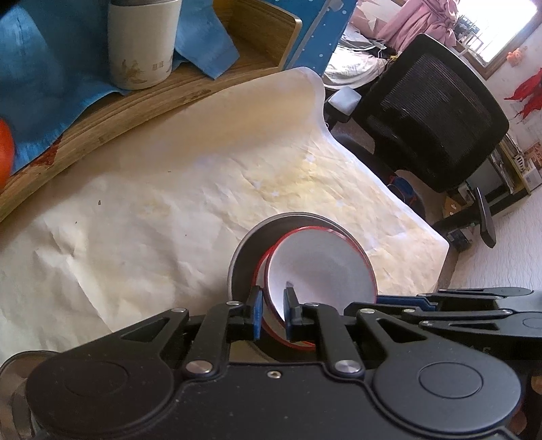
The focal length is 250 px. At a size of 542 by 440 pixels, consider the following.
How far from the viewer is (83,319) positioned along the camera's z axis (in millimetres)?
157

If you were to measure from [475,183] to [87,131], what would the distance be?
229.5cm

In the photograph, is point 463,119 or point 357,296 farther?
point 463,119

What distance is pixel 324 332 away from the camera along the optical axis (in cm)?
8.1

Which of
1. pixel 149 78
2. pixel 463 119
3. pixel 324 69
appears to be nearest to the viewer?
pixel 149 78

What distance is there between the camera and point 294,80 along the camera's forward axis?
267 mm

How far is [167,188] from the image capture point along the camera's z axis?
23.3 cm

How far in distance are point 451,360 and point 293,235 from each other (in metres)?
0.130

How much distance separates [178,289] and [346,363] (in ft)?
0.565

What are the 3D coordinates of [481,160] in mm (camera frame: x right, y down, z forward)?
(740, -260, 661)

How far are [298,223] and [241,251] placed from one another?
0.171ft

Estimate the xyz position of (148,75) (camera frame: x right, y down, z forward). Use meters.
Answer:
(-0.116, -0.144, 0.180)

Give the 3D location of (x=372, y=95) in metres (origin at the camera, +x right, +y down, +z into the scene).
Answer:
(0.325, -0.459, 0.717)

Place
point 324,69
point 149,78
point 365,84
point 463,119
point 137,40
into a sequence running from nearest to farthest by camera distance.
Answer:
point 137,40
point 149,78
point 324,69
point 463,119
point 365,84

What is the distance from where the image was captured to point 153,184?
0.229m

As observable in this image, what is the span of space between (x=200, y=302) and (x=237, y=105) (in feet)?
0.666

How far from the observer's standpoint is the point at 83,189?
0.194 meters

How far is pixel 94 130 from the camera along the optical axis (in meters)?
0.160

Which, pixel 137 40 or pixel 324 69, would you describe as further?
pixel 324 69

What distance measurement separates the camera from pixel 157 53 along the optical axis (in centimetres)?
16.5

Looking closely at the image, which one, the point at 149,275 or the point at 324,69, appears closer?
the point at 149,275

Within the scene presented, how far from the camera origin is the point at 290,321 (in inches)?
4.14

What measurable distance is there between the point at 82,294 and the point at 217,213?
148 millimetres
